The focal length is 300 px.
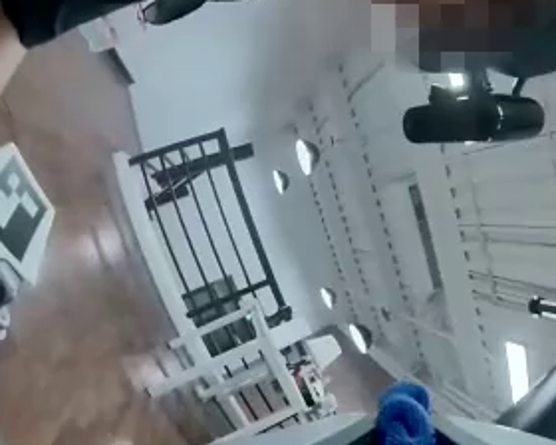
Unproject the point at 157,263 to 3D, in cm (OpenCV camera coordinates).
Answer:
(-113.5, 35.2, 296.7)

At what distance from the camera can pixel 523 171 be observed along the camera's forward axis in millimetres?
1850

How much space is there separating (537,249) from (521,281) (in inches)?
17.65

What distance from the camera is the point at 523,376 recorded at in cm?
173.8

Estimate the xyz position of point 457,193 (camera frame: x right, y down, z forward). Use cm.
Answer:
(179.5, -35.4, 272.1)

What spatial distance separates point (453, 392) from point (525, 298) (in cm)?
242.6

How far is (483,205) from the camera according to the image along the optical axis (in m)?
2.402

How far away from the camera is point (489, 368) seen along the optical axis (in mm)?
3000

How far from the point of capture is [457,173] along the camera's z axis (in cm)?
263.4

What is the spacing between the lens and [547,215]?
5.630 feet

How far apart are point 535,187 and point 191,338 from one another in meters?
3.248

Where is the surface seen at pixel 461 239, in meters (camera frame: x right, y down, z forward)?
(1.987, 0.144, 2.887)

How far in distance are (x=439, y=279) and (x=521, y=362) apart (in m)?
1.496

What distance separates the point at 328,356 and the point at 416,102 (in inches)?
100.07

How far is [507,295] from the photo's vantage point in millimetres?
2390

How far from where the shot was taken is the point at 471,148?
7.677 feet

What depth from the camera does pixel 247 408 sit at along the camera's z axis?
3.046m
